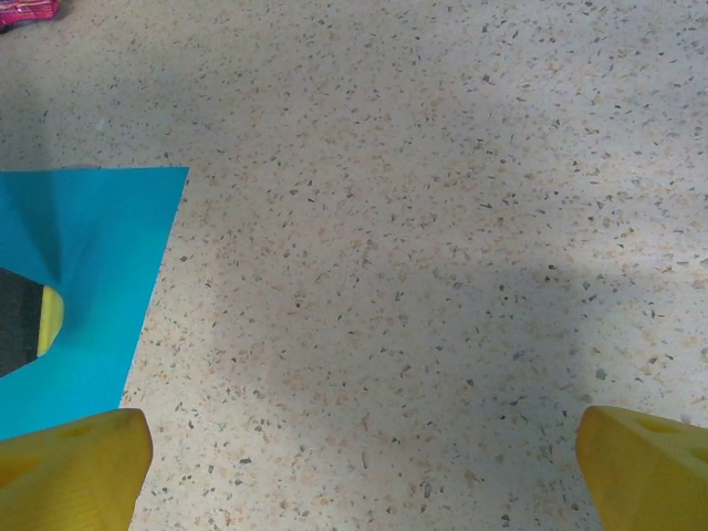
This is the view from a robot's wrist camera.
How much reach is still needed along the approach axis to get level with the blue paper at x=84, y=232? ~18.1 centimeters
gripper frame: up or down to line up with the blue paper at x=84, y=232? Down
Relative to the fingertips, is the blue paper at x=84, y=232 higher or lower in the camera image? Higher
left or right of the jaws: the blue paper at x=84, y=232 Left
